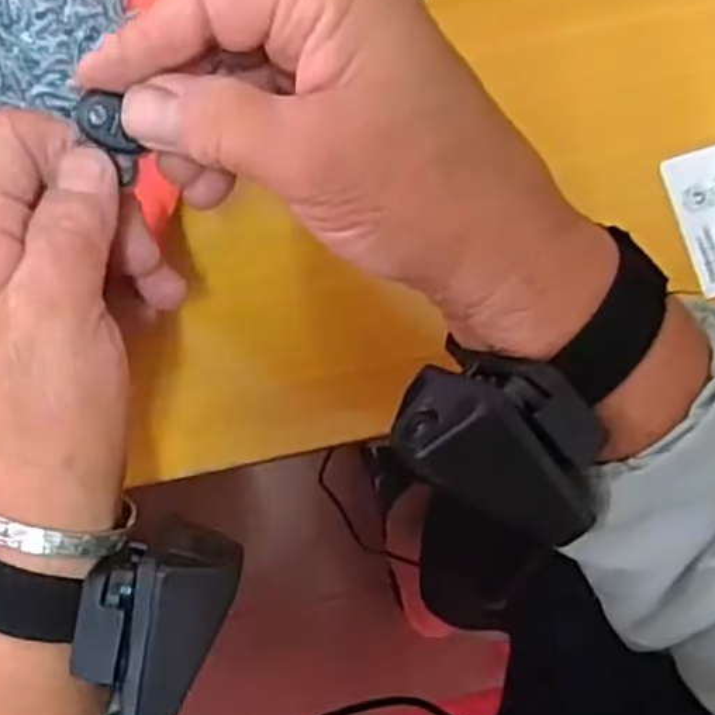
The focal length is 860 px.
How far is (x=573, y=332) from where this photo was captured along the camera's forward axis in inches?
9.86

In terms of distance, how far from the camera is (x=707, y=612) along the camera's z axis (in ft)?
0.906

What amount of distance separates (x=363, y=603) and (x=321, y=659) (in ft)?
0.238

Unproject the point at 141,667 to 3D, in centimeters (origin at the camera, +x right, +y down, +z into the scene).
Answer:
(-6.5, 9.3, 24.3)

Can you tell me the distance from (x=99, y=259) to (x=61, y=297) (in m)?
0.021

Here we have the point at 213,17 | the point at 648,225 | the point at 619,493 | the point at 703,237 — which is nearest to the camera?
the point at 213,17

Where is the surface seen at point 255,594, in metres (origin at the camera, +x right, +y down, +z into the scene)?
(-0.101, 0.236, 0.825)

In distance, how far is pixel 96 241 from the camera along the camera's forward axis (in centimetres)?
24.0

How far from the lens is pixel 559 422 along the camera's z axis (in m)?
0.251

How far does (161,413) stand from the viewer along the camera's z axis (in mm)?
334

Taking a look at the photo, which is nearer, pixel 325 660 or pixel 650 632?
pixel 650 632

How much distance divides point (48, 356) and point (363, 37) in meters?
0.113

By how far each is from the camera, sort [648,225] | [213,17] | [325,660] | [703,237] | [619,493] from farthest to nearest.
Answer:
[325,660] > [648,225] > [703,237] > [619,493] > [213,17]

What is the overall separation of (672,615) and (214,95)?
0.705 feet

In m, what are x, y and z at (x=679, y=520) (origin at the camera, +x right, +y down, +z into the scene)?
(0.096, 0.050, 0.265)

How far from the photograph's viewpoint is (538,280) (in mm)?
242

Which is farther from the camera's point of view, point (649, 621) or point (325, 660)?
point (325, 660)

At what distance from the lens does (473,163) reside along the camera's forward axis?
0.235 meters

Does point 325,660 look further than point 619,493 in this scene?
Yes

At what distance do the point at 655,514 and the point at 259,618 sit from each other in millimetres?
623

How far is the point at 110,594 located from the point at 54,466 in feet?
0.136

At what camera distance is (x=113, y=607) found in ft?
0.783

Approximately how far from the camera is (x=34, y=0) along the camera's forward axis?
13.65 inches
